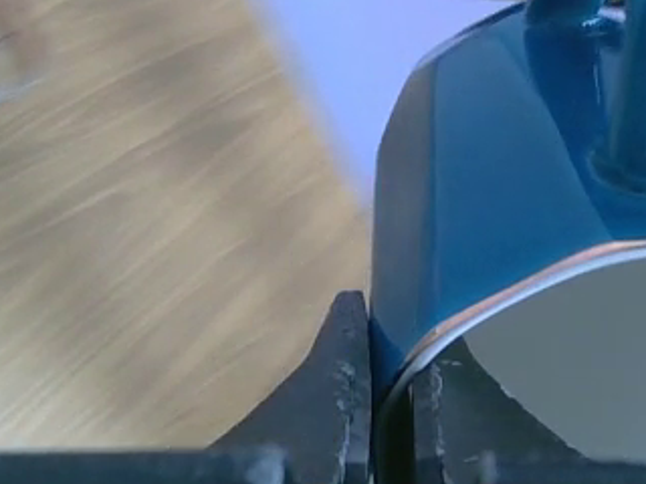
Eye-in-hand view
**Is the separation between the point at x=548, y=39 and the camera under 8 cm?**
Nope.

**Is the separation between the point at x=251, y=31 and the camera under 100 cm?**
Yep.

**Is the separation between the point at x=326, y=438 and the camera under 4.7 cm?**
Nope.

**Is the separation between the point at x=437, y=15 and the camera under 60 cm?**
Nope.

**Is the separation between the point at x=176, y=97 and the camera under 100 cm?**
Yep.

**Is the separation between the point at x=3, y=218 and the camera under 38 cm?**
Nope.

